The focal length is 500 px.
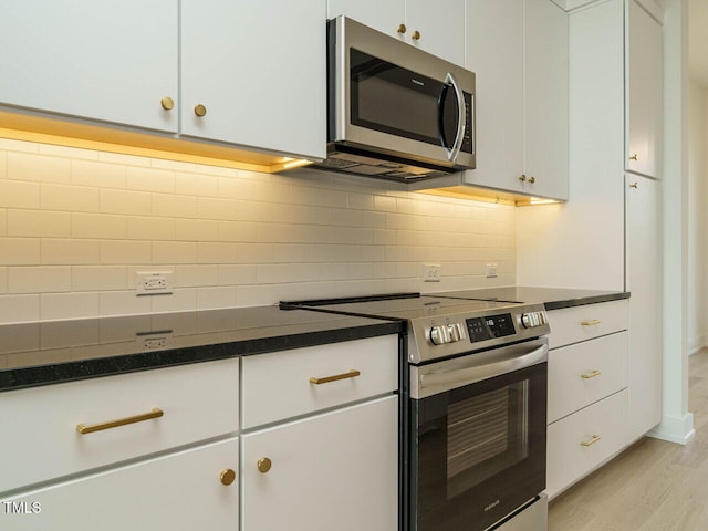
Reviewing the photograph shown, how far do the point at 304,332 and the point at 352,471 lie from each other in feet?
1.43

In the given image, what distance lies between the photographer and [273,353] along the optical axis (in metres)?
1.21

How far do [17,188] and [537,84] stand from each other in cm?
238

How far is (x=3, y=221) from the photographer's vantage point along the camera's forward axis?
1.36m

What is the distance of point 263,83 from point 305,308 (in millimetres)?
793

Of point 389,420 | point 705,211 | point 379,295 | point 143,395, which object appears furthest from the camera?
point 705,211

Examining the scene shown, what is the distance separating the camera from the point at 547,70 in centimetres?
270

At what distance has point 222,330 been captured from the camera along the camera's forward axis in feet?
4.20

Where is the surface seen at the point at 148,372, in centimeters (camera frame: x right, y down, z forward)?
(-42, 22, 101)

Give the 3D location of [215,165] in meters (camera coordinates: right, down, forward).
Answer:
(-0.49, -0.35, 1.75)

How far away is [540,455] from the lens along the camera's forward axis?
6.43ft

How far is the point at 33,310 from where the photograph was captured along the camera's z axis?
139 cm

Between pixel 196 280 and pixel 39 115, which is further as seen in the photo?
pixel 196 280

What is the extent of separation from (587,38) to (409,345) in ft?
7.60

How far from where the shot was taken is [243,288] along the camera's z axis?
1.84 m

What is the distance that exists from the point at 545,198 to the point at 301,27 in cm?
174

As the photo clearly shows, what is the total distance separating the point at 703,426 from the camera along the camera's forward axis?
3342 millimetres

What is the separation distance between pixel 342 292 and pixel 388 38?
101 cm

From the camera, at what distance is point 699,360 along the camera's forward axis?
5418mm

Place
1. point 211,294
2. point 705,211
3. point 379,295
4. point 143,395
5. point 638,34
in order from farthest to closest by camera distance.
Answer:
point 705,211 > point 638,34 > point 379,295 > point 211,294 > point 143,395

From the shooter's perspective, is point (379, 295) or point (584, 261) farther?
point (584, 261)

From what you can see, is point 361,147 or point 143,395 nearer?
point 143,395

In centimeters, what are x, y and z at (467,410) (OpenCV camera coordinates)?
(38, 48, 166)
